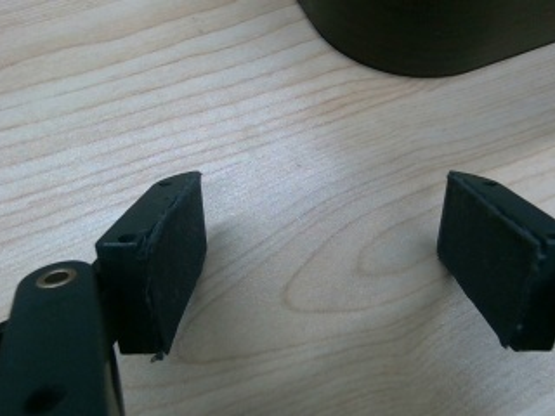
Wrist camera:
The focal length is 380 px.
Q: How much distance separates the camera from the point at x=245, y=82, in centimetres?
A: 12.8 centimeters
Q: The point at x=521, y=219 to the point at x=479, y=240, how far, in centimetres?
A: 1.1 centimeters
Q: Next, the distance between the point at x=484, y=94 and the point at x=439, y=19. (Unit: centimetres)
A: 3.4 centimeters
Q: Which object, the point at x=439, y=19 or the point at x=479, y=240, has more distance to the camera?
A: The point at x=439, y=19
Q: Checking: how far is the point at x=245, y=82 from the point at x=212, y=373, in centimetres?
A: 9.1 centimeters
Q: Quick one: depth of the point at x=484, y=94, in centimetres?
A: 12.3 centimeters
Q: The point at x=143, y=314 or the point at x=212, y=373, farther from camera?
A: The point at x=212, y=373
